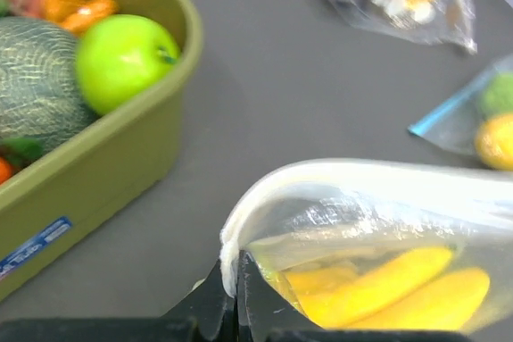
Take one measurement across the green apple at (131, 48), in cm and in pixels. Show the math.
Actual size: about 7.4 cm
Edge pixels: (78, 83), (163, 28)
Size in pixels = sqrt((163 - 78)^2 + (83 - 28)^2) = 101 px
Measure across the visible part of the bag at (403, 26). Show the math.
Actual size: about 17.9 cm
Edge pixels: (354, 26), (472, 26)
Size in pixels = 472 - 354 = 118 px
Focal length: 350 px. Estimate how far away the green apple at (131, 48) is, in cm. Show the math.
Distance = focal length * actual size / size in pixels = 350 * 7.4 / 101 = 25.6 cm
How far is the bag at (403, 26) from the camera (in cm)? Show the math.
Distance = focal length * actual size / size in pixels = 350 * 17.9 / 118 = 53.1 cm
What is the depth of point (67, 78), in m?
0.258
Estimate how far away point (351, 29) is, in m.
0.526
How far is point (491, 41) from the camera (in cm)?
55.6
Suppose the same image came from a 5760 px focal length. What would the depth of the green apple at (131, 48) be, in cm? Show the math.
Distance = focal length * actual size / size in pixels = 5760 * 7.4 / 101 = 422.0 cm
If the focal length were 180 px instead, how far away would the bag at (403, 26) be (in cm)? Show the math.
Distance = focal length * actual size / size in pixels = 180 * 17.9 / 118 = 27.3 cm
